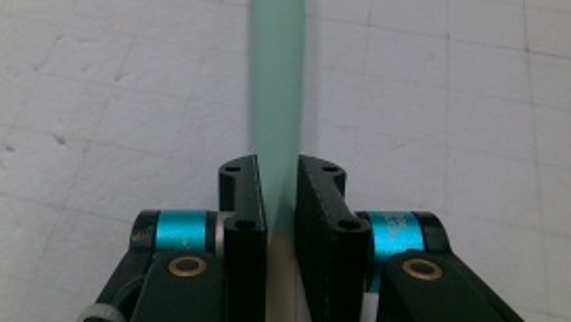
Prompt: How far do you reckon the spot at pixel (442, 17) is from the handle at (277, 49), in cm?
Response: 5.8 cm.

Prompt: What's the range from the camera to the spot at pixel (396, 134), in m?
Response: 0.131 m.

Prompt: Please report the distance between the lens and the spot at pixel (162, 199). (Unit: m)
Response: 0.115 m.

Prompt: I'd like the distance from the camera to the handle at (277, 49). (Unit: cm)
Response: 13.4 cm.

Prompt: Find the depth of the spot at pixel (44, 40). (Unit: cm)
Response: 13.6 cm.

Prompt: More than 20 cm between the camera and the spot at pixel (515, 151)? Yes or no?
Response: No.

